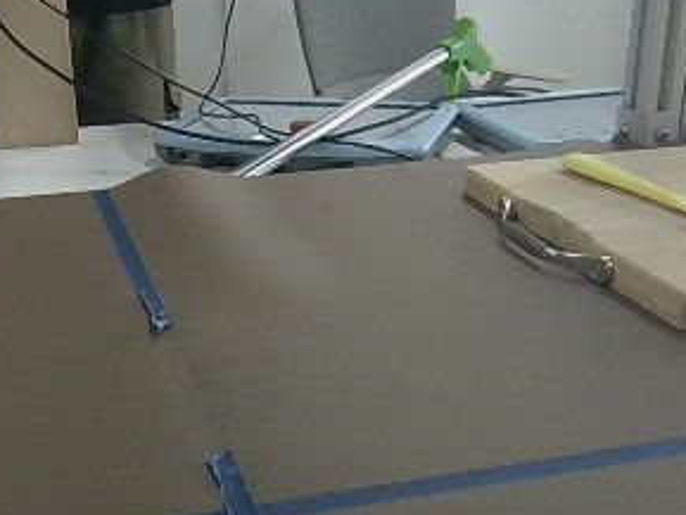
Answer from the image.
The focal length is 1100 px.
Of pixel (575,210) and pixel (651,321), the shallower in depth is pixel (651,321).
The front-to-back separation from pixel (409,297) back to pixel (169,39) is 1.15 m.
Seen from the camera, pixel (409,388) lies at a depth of 0.43 m.
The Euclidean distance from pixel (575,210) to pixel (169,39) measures 1.18 m.
